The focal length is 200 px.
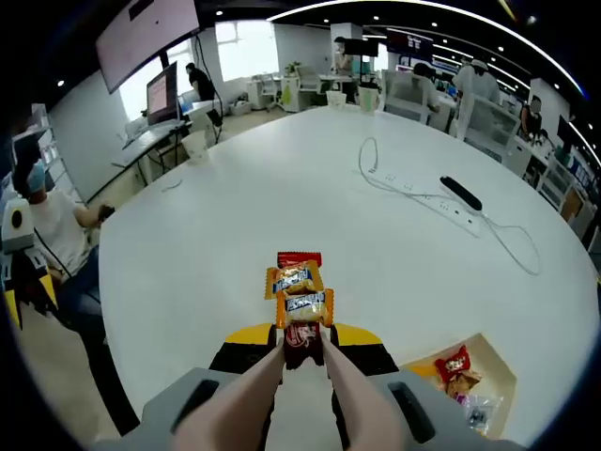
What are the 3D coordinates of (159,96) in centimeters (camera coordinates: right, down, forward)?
(-55.8, -52.4, 47.5)

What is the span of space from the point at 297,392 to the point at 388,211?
0.29 metres

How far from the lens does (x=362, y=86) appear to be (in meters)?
0.63

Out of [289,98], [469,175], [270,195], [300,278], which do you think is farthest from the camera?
[289,98]

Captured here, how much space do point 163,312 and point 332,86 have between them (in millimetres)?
3814

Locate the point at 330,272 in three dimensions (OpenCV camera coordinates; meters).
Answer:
(0.033, 0.050, 0.242)

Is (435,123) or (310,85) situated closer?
(435,123)

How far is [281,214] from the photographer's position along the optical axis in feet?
1.04

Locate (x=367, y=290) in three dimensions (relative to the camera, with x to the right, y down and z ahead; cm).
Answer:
(7.6, 7.0, 22.0)

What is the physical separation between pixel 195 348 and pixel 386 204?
13.94 inches

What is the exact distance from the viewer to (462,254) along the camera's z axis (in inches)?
9.32

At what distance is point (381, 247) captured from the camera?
0.26 meters

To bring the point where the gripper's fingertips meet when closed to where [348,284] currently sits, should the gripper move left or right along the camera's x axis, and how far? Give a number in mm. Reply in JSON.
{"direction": "right", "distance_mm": 43}

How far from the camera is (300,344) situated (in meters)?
0.10

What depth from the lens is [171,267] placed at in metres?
0.26

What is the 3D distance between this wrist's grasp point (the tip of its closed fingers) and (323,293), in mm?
14

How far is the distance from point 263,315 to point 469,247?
327 millimetres

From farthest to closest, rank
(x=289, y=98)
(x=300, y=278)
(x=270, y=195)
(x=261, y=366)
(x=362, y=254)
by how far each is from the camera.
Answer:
(x=289, y=98), (x=270, y=195), (x=362, y=254), (x=300, y=278), (x=261, y=366)

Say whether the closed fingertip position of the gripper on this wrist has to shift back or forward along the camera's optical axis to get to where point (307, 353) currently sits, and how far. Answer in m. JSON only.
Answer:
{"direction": "back", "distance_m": 0.026}

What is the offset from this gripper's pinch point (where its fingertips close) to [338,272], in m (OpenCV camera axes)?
(0.032, -0.004, 0.113)

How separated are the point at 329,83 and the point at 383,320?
3.70m

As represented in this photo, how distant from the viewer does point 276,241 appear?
0.915ft

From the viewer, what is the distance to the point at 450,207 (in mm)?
306

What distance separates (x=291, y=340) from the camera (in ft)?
0.34

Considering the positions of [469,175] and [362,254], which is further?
[469,175]

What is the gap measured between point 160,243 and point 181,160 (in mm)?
2480
